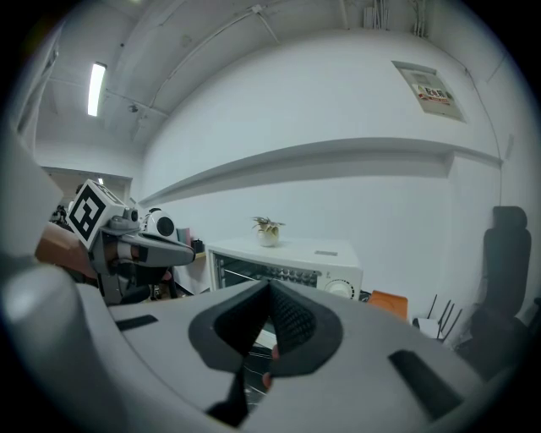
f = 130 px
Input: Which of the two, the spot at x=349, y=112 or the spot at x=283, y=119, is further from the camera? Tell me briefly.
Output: The spot at x=283, y=119 is further.
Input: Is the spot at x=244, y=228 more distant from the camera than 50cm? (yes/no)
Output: yes
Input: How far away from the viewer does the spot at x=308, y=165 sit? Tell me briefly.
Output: About 76.9cm from the camera.
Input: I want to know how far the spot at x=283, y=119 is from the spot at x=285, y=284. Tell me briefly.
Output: Roughly 88.3cm.
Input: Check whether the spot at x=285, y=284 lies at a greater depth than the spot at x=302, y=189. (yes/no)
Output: no
